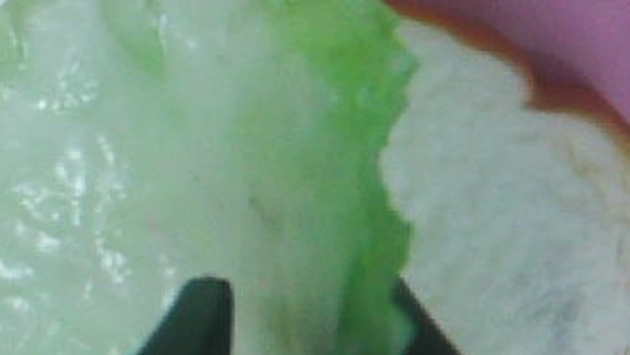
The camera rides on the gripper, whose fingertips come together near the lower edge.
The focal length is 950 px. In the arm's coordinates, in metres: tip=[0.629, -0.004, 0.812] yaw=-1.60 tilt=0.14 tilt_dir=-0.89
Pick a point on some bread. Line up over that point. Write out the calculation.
Bread: pixel (520, 232)
Where the gripper would land: (255, 191)
Gap right in the picture ≈ 0.041 m
Gap up in the picture ≈ 0.001 m
Picture right, in the arm's axes = (cos(yaw), sin(yaw)) = (cos(-1.60), sin(-1.60)) = (-0.029, -1.000)
Picture up, in the arm's axes = (-sin(yaw), cos(yaw)) = (1.000, -0.029)
Move = gap right × picture right + gap up × picture up = 0.041 × (-0.029, -1.000) + 0.001 × (1.000, -0.029) = (0.000, -0.041) m
Target = tip + move = (0.629, -0.004) + (0.000, -0.041) = (0.629, -0.045) m
Distance to move = √(0.000² + (-0.041)²) = 0.041 m
Lined up to begin with (within 0.02 m)? 0.041 ≥ 0.02, so no
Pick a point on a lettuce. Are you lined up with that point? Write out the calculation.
Lettuce: pixel (143, 158)
Where the gripper would land: (255, 191)
Gap right in the picture ≈ -0.019 m
Gap up in the picture ≈ 0.021 m
Picture right, in the arm's axes = (cos(yaw), sin(yaw)) = (cos(-1.60), sin(-1.60)) = (-0.029, -1.000)
Picture up, in the arm's axes = (-sin(yaw), cos(yaw)) = (1.000, -0.029)
Move = gap right × picture right + gap up × picture up = -0.019 × (-0.029, -1.000) + 0.021 × (1.000, -0.029) = (0.022, 0.018) m
Target = tip + move = (0.629, -0.004) + (0.022, 0.018) = (0.651, 0.014) m
Distance to move = √(0.022² + 0.018²) = 0.028 m
Lined up (within 0.02 m)? 0.028 ≥ 0.02, so no
